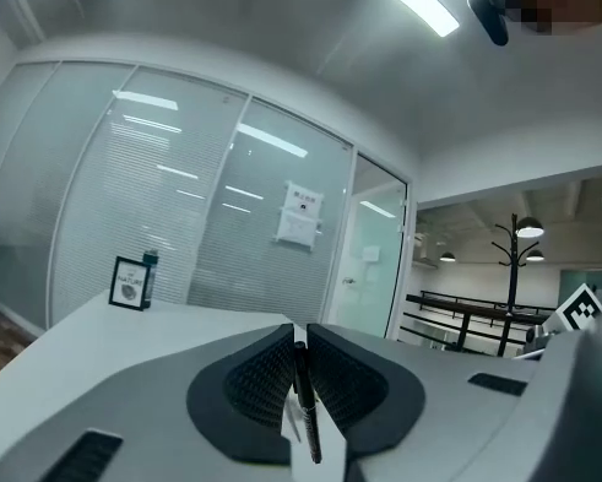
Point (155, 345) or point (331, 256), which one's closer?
point (155, 345)

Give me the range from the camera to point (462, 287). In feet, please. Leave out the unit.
11.8

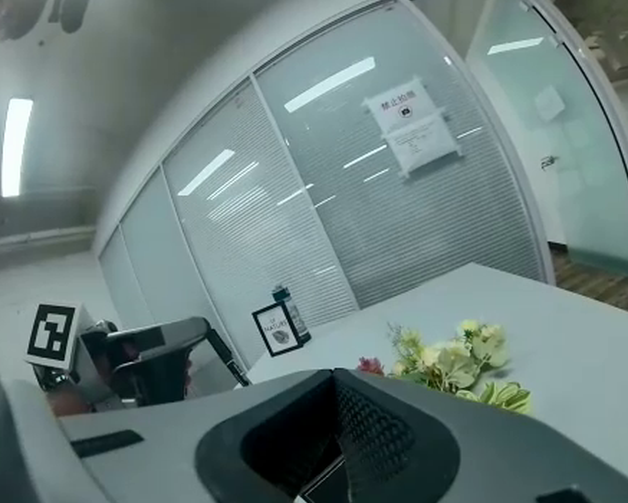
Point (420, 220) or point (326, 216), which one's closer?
point (420, 220)

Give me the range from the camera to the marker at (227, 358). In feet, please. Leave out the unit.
0.7

